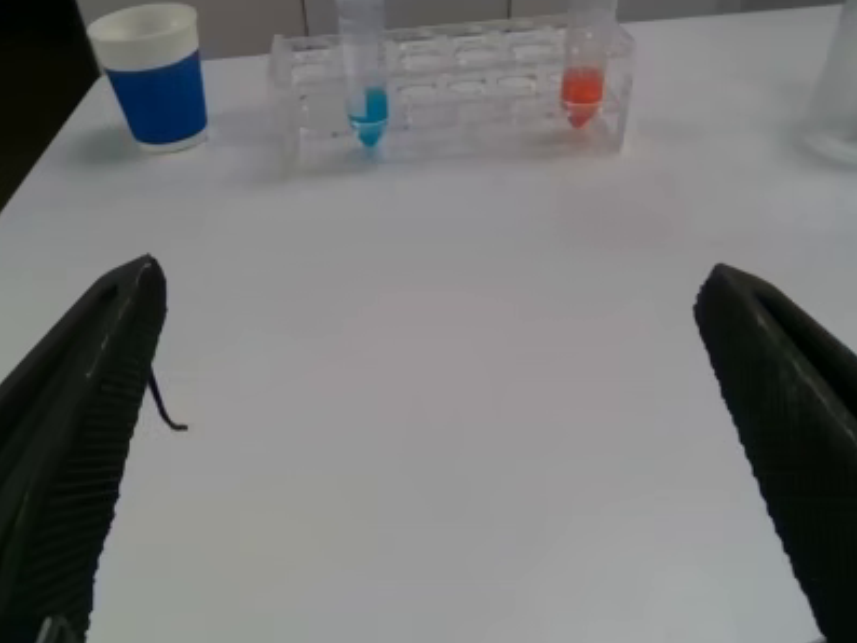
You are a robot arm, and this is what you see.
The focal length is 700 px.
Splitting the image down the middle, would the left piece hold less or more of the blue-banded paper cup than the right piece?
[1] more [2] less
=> 1
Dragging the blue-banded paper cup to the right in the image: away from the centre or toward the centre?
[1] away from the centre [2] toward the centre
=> 2
